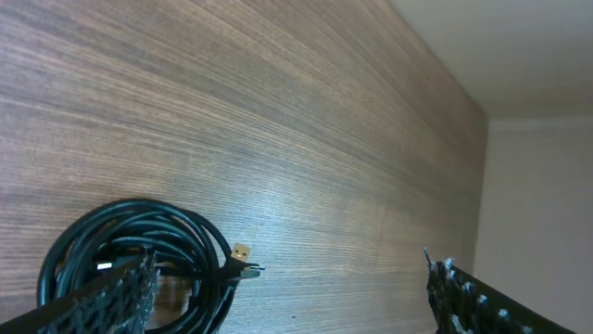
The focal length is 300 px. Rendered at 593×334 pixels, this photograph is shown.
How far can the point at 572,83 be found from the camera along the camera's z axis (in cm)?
55.8

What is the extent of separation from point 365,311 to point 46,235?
38.1 cm

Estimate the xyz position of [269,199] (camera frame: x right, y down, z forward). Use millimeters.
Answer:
(-27, 31, 294)

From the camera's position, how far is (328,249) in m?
0.360

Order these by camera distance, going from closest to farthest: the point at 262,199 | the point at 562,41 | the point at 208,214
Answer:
the point at 208,214 < the point at 262,199 < the point at 562,41

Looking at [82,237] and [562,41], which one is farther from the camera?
[562,41]

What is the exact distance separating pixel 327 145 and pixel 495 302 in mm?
289

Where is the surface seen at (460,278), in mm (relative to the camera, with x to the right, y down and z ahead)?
(44, 30, 81)

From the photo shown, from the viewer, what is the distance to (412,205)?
0.503 meters

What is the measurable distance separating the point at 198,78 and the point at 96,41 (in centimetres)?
7.1

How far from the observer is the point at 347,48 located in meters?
0.370

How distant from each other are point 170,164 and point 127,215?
53mm

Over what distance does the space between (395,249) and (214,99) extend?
0.362 m

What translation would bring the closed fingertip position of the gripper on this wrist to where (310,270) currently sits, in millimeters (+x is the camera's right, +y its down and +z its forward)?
(16, 82, 244)

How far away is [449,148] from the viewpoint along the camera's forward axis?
0.605 metres

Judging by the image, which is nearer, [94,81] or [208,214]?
[94,81]

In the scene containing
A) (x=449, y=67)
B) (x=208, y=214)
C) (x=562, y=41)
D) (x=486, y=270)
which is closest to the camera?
(x=208, y=214)

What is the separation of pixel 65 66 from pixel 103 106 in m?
0.030

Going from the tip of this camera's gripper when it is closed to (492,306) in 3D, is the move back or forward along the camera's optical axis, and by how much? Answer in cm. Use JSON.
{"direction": "back", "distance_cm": 2.8}

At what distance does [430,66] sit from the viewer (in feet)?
1.735

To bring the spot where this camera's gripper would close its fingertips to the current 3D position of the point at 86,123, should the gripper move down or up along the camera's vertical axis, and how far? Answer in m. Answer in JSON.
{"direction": "up", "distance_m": 0.062}

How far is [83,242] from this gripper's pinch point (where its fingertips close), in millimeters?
144

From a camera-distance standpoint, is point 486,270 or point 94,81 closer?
point 94,81

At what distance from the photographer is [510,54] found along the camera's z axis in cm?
50.6

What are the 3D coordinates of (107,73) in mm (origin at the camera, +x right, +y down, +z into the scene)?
(-126, -62, 198)

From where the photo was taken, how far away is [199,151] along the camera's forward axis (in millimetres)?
244

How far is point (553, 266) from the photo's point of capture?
0.639 metres
